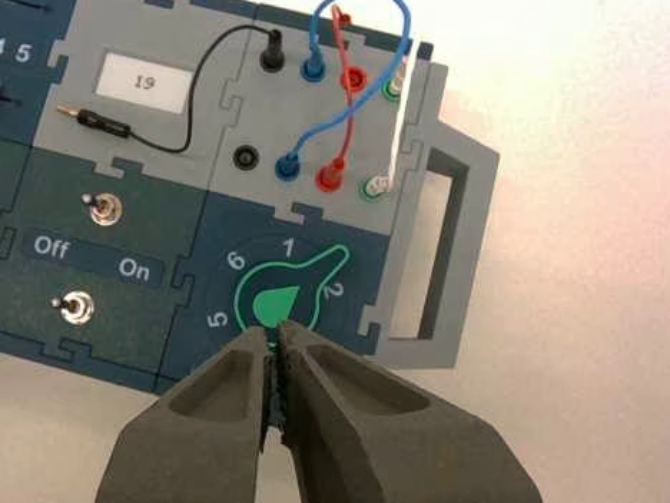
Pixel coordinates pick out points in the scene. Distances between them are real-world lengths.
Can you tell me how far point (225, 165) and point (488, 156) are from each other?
140 mm

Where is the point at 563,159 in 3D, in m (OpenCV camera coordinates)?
(0.150, -0.062, 0.438)

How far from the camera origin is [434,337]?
32.5cm

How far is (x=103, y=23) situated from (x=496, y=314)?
0.30 meters

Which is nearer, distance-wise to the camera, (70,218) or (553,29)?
(70,218)

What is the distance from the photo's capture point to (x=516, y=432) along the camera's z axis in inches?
16.40

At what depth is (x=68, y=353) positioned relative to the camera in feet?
0.98

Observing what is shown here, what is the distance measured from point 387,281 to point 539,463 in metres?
0.18

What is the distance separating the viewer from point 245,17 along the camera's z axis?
330mm

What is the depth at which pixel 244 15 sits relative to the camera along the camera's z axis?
1.083ft

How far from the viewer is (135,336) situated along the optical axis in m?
0.30

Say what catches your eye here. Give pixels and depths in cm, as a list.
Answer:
- green knob (284, 294): 29.4 cm

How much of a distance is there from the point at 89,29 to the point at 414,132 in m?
0.19

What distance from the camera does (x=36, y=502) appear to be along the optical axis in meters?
0.37

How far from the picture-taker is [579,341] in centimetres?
42.7

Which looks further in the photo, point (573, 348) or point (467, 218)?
point (573, 348)

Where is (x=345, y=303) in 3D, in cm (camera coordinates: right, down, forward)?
(0.4, 2.6, 32.0)
